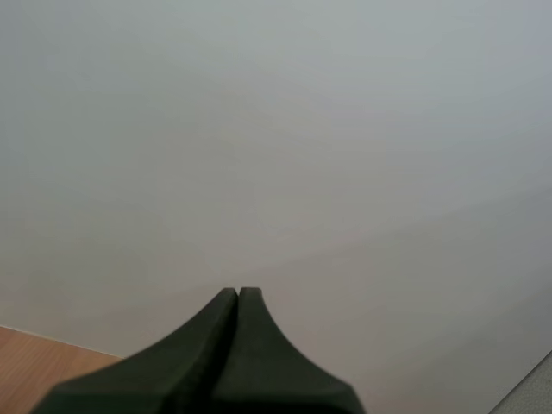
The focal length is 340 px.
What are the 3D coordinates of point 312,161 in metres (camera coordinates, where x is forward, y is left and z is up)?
(0.377, -0.039, 0.055)

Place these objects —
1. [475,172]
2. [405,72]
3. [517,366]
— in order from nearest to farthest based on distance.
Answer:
1. [405,72]
2. [475,172]
3. [517,366]

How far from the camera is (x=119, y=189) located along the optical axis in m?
0.428

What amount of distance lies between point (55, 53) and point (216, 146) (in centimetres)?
19.3

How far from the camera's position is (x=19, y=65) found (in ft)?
1.184

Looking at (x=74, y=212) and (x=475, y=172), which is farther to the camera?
(x=74, y=212)

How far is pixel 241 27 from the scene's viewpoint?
1.038 feet

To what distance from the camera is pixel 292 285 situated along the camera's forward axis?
1.565 feet

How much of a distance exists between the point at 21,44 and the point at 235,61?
231 millimetres

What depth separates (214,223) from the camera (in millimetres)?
438

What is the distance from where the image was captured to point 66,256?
506mm

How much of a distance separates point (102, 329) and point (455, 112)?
0.637 m

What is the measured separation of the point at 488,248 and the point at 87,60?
1.661ft

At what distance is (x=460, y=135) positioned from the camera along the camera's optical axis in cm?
34.4

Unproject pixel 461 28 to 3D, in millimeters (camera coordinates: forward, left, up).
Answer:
(296, -165, 164)

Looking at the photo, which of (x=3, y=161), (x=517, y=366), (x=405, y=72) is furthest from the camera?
(x=517, y=366)

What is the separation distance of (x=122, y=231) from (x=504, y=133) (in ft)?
1.570

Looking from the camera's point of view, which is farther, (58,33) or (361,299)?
(361,299)

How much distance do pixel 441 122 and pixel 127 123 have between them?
34.2 centimetres

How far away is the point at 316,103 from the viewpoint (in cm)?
34.4

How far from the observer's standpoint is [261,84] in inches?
13.40

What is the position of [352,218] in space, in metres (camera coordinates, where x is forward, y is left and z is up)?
(0.408, -0.091, -0.010)

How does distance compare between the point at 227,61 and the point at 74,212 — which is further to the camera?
the point at 74,212
